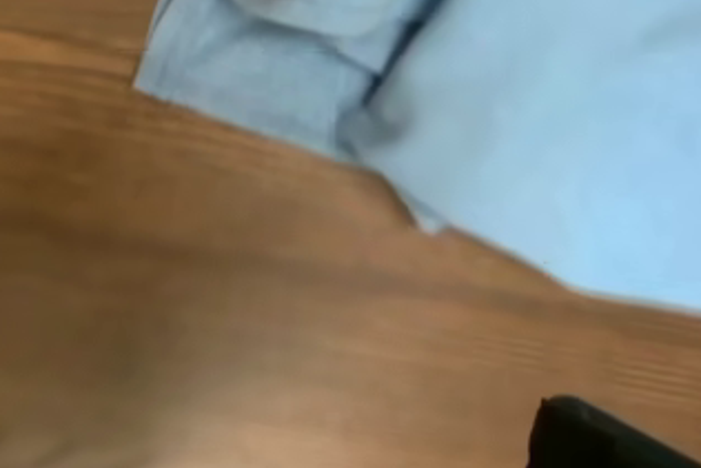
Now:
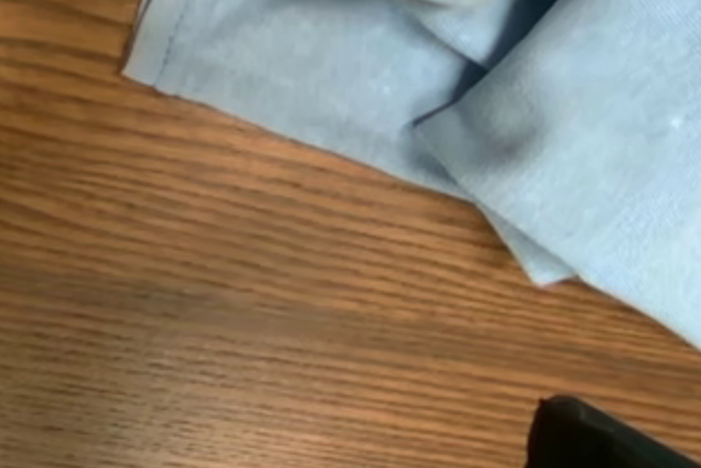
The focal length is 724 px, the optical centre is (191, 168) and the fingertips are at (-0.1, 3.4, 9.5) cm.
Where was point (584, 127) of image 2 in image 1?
[445, 116]
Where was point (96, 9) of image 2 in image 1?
[116, 45]
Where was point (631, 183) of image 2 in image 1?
[483, 154]
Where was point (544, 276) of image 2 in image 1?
[430, 225]
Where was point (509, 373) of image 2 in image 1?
[423, 305]
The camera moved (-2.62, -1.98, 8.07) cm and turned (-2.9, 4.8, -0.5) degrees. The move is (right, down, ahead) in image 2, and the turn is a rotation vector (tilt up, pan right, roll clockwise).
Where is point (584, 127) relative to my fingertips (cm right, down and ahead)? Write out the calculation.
Match in image 1: (445, 116)
Lens distortion: small
Corrected for the turn = (445, 116) rotated by (2.9, -4.8, 0.5) degrees = (380, 83)
Disparity in x = 380 - 584 = -204 px
Pixels from centre = 380 - 191 = 189 px
Depth = (focal length * move right - pixels from centre * move ahead) / disparity = (724 * (-2.62) - 189 * 8.07) / (-204) = (-1896.88 - 1525.23) / (-204) = -3422.11 / (-204) = 16.8 cm
Right of the camera = (x - centre x) * depth / focal length = (584 - 191) * 16.8 / 724 = 9.1 cm
Down from the camera = (y - centre y) * depth / focal length = (127 - 168) * 16.8 / 724 = -1.0 cm
Offset = (right, down, depth) - fingertips = (9.1, -1.0, 16.8) - (-0.1, 3.4, 9.5) = (9.2, -4.4, 7.3) cm
Would closing now pinch that exact spot? no
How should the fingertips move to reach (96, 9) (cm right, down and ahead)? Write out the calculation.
Match in image 1: (116, 45)
Lens distortion: small
Corrected for the turn = (116, 45) rotated by (2.9, -4.8, 0.5) degrees = (54, 4)
Disparity in x = 54 - 96 = -42 px
Pixels from centre = 54 - 191 = -137 px
Depth = (focal length * move right - pixels from centre * move ahead) / disparity = (724 * (-2.62) - (-137) * 8.07) / (-42) = (-1896.88 - (-1105.59)) / (-42) = -791.29 / (-42) = 18.8 cm
Right of the camera = (x - centre x) * depth / focal length = (96 - 191) * 18.8 / 724 = -2.5 cm
Down from the camera = (y - centre y) * depth / focal length = (9 - 168) * 18.8 / 724 = -4.1 cm
Offset = (right, down, depth) - fingertips = (-2.5, -4.1, 18.8) - (-0.1, 3.4, 9.5) = (-2.4, -7.5, 9.3) cm
Would closing now pinch that exact spot? no
